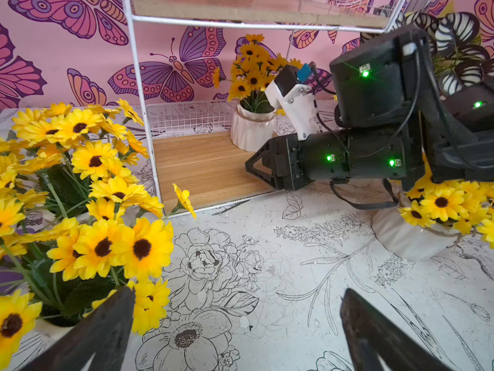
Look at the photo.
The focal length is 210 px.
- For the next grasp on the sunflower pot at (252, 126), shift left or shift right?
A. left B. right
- B
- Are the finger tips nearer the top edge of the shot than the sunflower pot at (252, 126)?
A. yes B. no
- B
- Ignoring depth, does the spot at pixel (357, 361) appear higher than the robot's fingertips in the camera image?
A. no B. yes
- A
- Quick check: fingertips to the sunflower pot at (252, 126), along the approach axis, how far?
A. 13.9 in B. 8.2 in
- A
